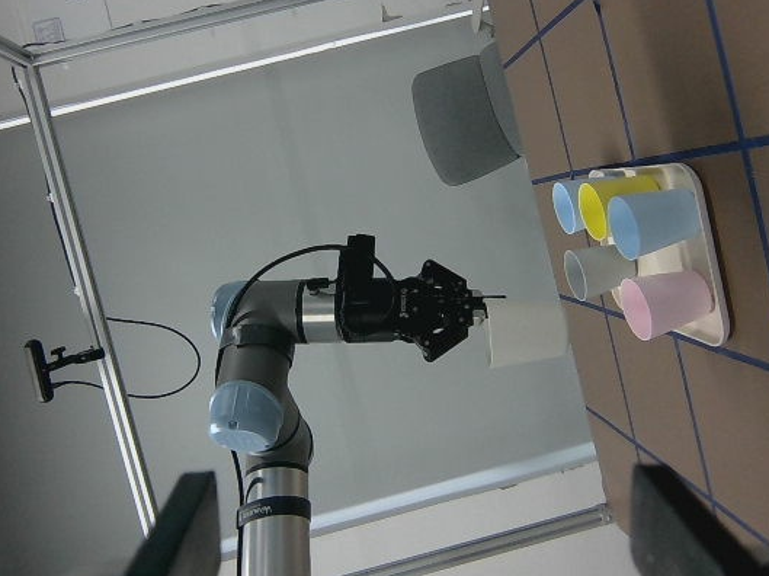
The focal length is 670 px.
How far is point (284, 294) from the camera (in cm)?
75.9
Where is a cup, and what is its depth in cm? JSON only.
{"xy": [663, 303], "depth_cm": 77.4}
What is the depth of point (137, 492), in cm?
126.3
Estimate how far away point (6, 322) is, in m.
2.352
